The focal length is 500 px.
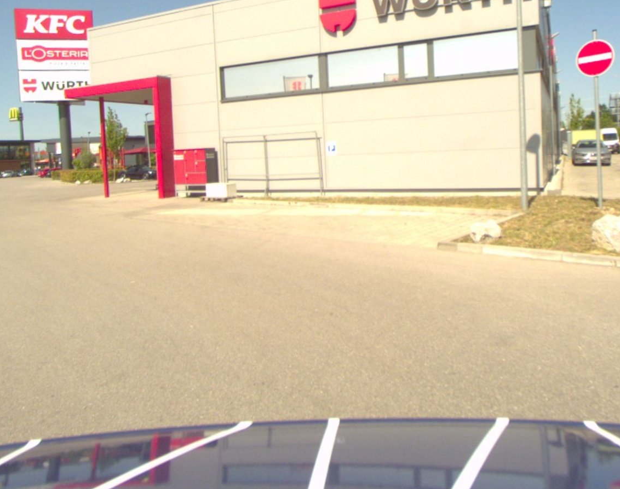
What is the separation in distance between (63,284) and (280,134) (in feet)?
32.3

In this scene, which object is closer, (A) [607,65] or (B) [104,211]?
(A) [607,65]

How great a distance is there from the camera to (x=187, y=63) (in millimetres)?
17095

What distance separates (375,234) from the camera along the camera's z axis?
8.93 m

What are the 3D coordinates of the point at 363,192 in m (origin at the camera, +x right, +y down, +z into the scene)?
(1.65, -1.60, 15.06)

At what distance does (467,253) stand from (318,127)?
374 inches

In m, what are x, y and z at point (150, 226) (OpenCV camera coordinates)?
(-3.80, -0.47, 12.20)

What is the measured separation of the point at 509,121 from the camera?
41.3 feet

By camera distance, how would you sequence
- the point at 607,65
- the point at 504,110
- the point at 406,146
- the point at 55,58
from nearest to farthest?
1. the point at 607,65
2. the point at 504,110
3. the point at 406,146
4. the point at 55,58

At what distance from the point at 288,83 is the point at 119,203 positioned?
18.5m

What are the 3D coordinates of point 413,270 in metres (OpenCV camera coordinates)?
(1.33, 0.32, 6.40)

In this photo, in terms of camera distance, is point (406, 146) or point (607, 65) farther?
point (406, 146)

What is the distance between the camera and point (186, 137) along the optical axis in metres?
17.7

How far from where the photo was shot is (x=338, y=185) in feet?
50.1

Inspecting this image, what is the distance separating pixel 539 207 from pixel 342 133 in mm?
6612

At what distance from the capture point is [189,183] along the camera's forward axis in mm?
17155

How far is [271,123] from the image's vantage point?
16.0 m

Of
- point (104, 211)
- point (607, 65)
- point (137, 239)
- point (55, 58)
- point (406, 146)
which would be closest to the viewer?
point (607, 65)

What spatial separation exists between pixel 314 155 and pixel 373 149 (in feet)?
6.63

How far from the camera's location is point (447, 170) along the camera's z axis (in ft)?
44.7

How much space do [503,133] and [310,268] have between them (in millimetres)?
8272

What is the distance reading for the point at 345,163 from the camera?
15026 mm
